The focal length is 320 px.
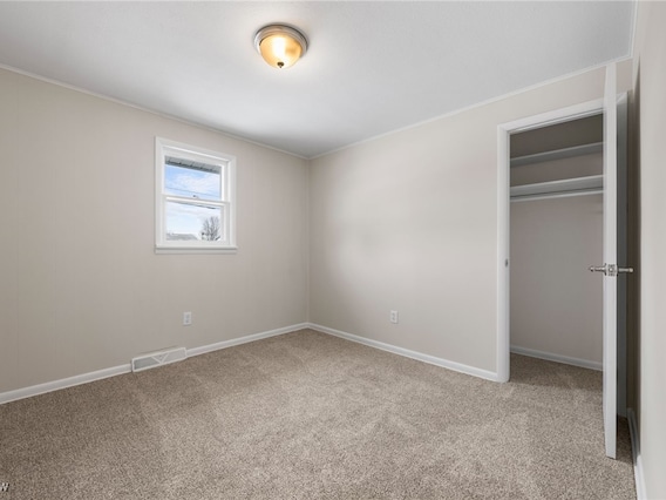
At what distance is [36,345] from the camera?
2329mm

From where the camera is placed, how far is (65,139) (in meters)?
2.46

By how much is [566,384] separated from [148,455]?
3.05 meters

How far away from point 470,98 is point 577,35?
85 cm

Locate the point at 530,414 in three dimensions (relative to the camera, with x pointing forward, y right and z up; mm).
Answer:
(2190, 1302, -1090)

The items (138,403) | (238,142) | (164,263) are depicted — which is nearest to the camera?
(138,403)

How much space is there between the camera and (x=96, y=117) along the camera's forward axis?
8.60ft

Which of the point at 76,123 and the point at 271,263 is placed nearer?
the point at 76,123

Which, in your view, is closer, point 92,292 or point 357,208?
point 92,292

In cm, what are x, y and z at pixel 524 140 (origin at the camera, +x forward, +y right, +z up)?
(323, 187, 107)

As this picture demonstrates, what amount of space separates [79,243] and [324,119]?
2.43 meters

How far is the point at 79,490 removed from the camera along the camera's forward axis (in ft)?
4.64

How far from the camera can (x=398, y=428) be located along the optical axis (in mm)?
1977

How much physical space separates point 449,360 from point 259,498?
7.12ft

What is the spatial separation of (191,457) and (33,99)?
2.77 meters

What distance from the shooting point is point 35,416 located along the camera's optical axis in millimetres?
2012

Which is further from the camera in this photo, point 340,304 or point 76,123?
point 340,304

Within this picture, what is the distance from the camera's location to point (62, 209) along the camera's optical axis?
2449 millimetres

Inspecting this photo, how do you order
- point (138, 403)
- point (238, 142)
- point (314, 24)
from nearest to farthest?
1. point (314, 24)
2. point (138, 403)
3. point (238, 142)

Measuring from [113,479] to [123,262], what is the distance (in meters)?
1.82

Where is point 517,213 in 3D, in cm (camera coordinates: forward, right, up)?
(355, 198, 40)

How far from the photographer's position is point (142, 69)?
226 centimetres

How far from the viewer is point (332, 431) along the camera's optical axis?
194cm
